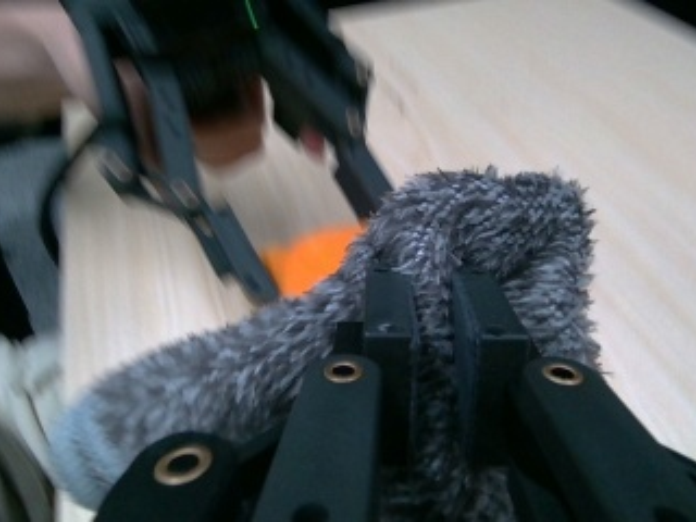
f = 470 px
Prompt: Which is the more distant of point 5,188 and point 22,107?
Response: It would be point 5,188.

Prompt: Point 460,153 nearer to the lens than point 527,403?
Response: No.

Prompt: If I'm looking through this camera, how far away is point 525,75?
Response: Somewhere near 0.429 m.

Prompt: How far away does point 42,490 sit from the point where this was shot?
Response: The depth is 0.295 m.

Prompt: So how far away from us is point 570,312 in this picture?
Response: Point 570,312 sits about 0.094 m away.

